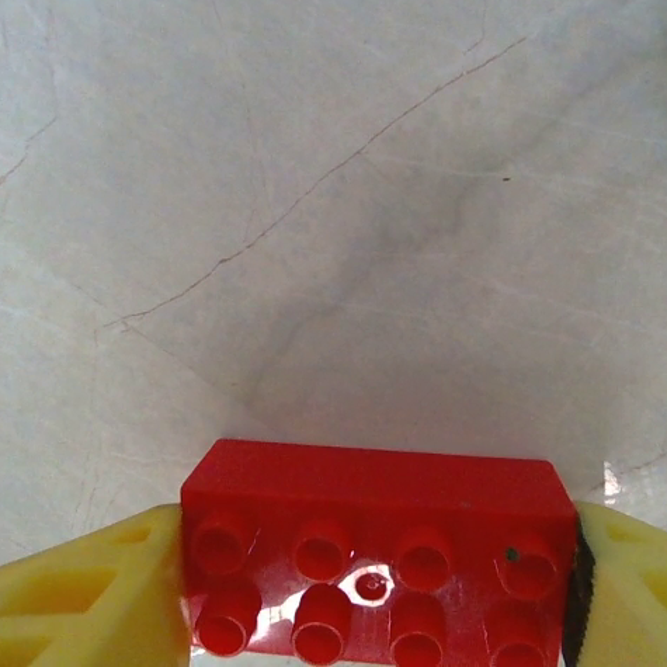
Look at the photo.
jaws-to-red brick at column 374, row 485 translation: left by 0mm, up by 11mm and forward by 1mm
